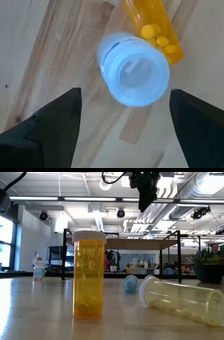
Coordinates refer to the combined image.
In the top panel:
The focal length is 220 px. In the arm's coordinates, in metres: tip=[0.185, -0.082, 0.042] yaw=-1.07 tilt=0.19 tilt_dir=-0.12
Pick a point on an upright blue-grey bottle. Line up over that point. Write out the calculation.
Upright blue-grey bottle: at (133, 69)
Spot straight below the gripper: (130, 99)
Error right in the picture: about 0.002 m
Error up in the picture: about 0.014 m
Picture right, in the arm's axes = (cos(yaw), sin(yaw)) = (cos(-1.07), sin(-1.07)) = (0.480, -0.877)
Picture up, in the arm's axes = (-sin(yaw), cos(yaw)) = (0.877, 0.480)
Move = error right * picture right + error up * picture up = 0.002 * (0.480, -0.877) + 0.014 * (0.877, 0.480) = (0.013, 0.005) m
Goal = tip + move = (0.185, -0.082) + (0.013, 0.005) = (0.198, -0.077) m
Distance to move = sqrt(0.013^2 + 0.005^2) = 0.014 m
Lined up already (within 0.02 m)? 0.014 < 0.02, so yes
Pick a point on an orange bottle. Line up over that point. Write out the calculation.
Orange bottle: at (152, 18)
Spot straight below the gripper: (130, 99)
Error right in the picture: about 0.022 m
Error up in the picture: about 0.039 m
Picture right, in the arm's axes = (cos(yaw), sin(yaw)) = (cos(-1.07), sin(-1.07)) = (0.480, -0.877)
Picture up, in the arm's axes = (-sin(yaw), cos(yaw)) = (0.877, 0.480)
Move = error right * picture right + error up * picture up = 0.022 * (0.480, -0.877) + 0.039 * (0.877, 0.480) = (0.045, -0.001) m
Goal = tip + move = (0.185, -0.082) + (0.045, -0.001) = (0.230, -0.083) m
Distance to move = sqrt(0.045^2 + (-0.001)^2) = 0.045 m
Lined up already (within 0.02 m)? 0.045 >= 0.02, so no
